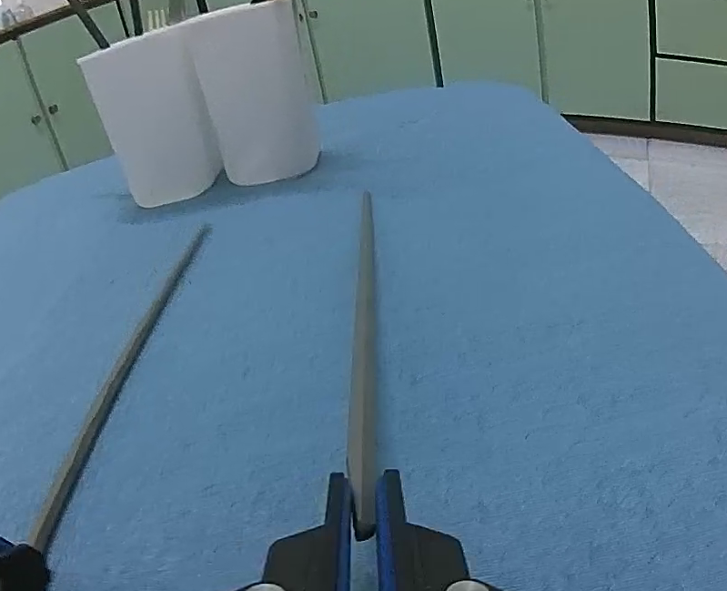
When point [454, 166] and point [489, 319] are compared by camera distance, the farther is point [454, 166].
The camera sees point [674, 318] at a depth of 19.4 centimetres.
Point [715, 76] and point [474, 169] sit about 163.5 centimetres from each other.
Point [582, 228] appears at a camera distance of 26.0 centimetres.
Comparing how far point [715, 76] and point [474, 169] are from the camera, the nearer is point [474, 169].
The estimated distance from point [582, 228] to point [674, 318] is 7.9 centimetres.
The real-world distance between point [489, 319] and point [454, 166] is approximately 16.3 centimetres.
